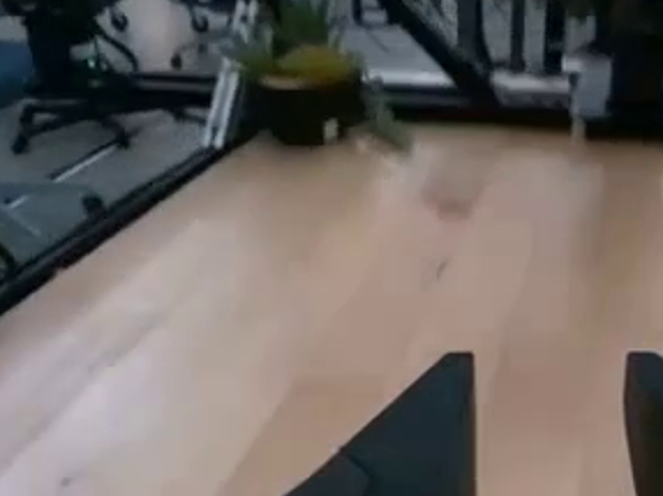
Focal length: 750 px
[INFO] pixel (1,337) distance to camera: 44.8 cm
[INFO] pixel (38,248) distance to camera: 54.0 cm
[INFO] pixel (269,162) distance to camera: 68.9 cm
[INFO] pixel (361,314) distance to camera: 43.5 cm
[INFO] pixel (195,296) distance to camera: 47.3 cm
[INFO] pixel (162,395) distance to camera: 38.2 cm
